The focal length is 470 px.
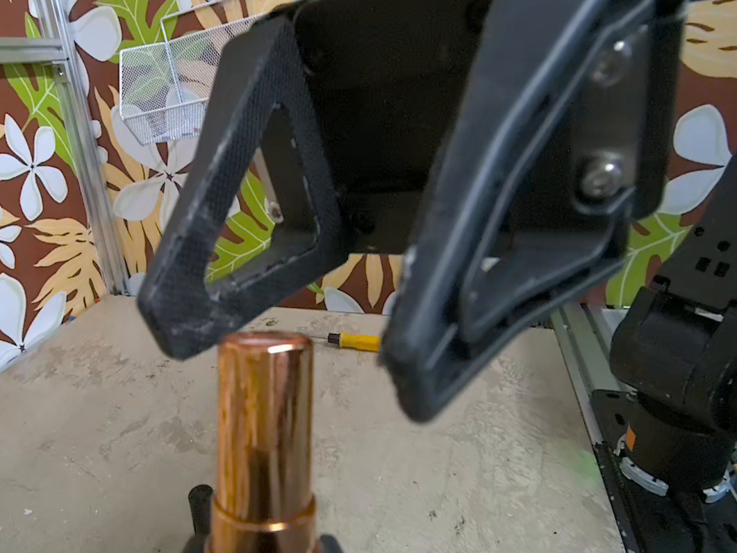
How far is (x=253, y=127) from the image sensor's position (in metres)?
0.103

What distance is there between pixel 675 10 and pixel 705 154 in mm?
602

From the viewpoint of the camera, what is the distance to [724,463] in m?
0.406

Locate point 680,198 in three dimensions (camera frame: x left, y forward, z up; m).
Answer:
(-0.349, 0.642, 0.083)

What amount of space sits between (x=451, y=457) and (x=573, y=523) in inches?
3.95

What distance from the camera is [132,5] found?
0.654 metres

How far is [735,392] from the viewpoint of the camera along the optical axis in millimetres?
369

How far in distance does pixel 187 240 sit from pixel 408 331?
0.048 metres

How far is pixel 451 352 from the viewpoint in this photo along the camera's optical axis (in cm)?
6.8

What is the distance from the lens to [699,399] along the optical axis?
0.370 m

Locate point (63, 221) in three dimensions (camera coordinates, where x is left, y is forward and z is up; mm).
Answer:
(522, 715, 91)

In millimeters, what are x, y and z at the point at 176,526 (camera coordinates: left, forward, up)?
(161, 361, -198)

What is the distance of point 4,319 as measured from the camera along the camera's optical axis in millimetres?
600

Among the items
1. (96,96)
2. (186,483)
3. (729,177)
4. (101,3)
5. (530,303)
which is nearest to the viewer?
(530,303)

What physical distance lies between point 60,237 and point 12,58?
262 mm

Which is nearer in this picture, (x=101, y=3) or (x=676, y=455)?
(x=676, y=455)

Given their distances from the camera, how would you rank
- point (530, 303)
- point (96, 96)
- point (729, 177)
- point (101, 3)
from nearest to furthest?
point (530, 303) < point (729, 177) < point (101, 3) < point (96, 96)

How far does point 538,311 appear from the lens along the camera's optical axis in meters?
0.092

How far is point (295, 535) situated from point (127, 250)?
35.05 inches

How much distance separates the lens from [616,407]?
50.8cm

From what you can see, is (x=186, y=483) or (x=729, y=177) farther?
(x=186, y=483)

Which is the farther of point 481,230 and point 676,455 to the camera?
point 676,455

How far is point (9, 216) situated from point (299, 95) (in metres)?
0.714
